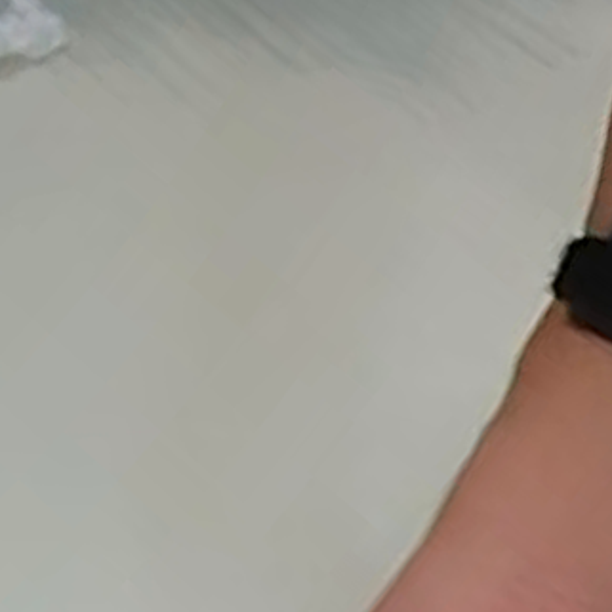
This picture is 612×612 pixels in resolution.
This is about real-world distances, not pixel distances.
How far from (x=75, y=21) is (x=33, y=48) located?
36 mm

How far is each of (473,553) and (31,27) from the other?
0.570 m

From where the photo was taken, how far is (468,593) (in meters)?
0.395

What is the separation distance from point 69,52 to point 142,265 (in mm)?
155

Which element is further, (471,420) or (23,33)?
(23,33)

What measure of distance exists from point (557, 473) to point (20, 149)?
0.511 m

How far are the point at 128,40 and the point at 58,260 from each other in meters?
0.154

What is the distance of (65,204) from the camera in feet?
2.668

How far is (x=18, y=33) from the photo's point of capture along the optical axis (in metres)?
0.856

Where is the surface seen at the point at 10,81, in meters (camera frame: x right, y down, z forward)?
(-0.184, -0.140, 0.840)

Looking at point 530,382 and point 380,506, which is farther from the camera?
point 380,506

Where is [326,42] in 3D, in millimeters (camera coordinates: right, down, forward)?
(13, -166, 863)

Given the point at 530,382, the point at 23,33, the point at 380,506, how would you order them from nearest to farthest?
1. the point at 530,382
2. the point at 380,506
3. the point at 23,33

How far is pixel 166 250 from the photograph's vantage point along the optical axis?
81.0 centimetres

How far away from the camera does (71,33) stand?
870 millimetres

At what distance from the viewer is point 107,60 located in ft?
2.803

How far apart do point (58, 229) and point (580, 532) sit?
0.483 m

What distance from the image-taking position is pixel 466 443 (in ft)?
2.439

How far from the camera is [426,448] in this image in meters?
0.737

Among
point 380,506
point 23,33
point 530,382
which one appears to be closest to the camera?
point 530,382

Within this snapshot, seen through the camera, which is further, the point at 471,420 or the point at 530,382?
the point at 471,420

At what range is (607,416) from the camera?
1.319ft

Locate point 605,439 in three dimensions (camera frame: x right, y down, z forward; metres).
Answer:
(0.088, 0.039, 0.401)
